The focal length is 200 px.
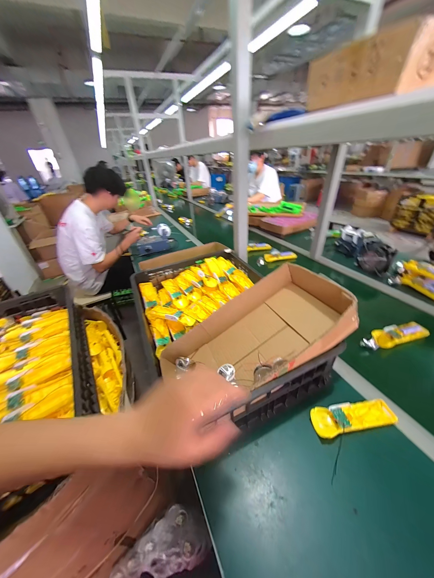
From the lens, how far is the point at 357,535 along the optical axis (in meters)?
0.30

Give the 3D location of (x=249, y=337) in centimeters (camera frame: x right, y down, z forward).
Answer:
(8.4, 12.4, 52.2)

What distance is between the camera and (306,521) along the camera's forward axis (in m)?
0.32

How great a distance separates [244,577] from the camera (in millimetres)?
288

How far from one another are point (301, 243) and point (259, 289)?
81.5cm

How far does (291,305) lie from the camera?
534mm

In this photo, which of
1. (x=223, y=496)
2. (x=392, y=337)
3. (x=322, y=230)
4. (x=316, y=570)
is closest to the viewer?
(x=316, y=570)

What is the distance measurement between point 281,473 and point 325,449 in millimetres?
96

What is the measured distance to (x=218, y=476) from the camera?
0.37m

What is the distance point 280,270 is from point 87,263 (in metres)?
1.23

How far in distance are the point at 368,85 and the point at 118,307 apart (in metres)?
2.05

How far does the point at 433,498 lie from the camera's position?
317mm

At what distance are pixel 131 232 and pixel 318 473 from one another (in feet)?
4.40

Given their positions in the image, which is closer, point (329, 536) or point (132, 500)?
point (329, 536)

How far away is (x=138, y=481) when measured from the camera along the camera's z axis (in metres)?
0.53

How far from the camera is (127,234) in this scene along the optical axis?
4.177 ft

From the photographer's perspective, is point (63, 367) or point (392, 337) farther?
point (392, 337)

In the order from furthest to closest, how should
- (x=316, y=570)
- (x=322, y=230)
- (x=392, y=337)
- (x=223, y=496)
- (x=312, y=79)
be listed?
(x=322, y=230) → (x=392, y=337) → (x=312, y=79) → (x=223, y=496) → (x=316, y=570)

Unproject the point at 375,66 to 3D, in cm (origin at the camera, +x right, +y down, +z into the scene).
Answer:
(27.3, -38.3, 35.0)

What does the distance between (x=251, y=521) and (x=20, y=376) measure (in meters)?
0.55

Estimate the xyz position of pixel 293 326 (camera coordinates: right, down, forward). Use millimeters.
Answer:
(187, 91, 496)

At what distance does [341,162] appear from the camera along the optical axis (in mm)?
784
